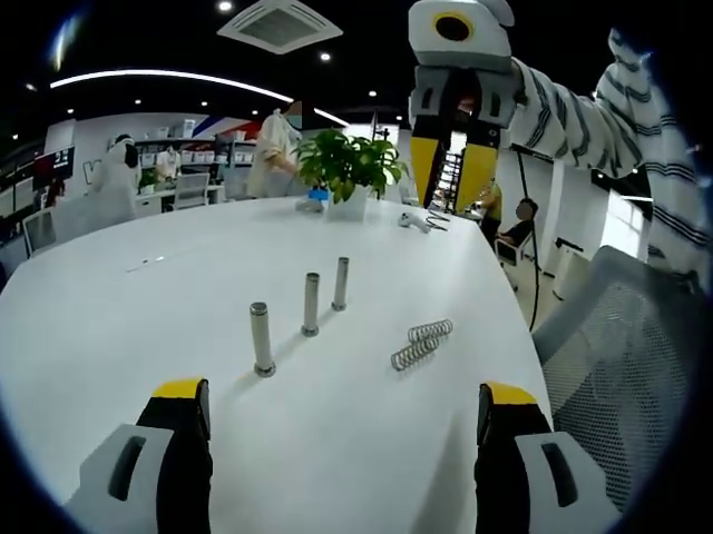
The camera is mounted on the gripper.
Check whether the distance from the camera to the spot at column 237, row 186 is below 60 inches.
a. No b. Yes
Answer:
a.
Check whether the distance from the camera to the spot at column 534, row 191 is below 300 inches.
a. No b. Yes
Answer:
b.
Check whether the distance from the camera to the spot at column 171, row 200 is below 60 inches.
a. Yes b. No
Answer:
b.
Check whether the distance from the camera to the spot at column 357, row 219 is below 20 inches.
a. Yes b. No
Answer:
b.
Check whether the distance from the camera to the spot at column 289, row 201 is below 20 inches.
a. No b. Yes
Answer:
a.
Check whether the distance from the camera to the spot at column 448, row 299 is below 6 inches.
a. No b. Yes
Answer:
a.
